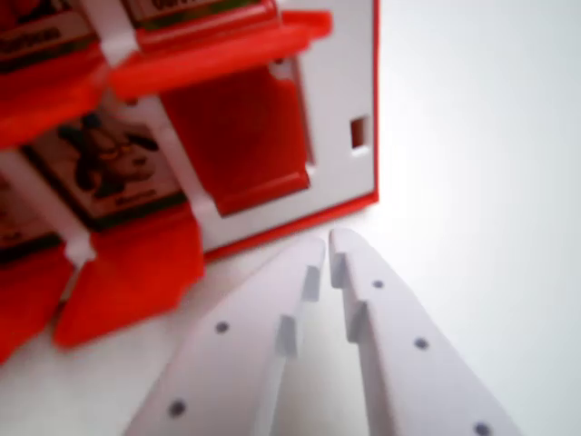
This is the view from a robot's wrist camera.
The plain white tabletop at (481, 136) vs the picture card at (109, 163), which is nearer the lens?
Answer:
The picture card
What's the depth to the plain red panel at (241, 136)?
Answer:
Roughly 7.3 cm
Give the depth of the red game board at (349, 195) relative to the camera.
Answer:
Roughly 9.3 cm
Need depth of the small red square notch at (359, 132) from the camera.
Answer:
Roughly 8.2 cm
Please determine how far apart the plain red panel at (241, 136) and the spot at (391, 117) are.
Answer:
Roughly 6.2 cm
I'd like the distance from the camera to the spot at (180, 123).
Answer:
Roughly 6.8 cm
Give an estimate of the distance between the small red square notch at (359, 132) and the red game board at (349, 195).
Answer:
Roughly 1.9 cm
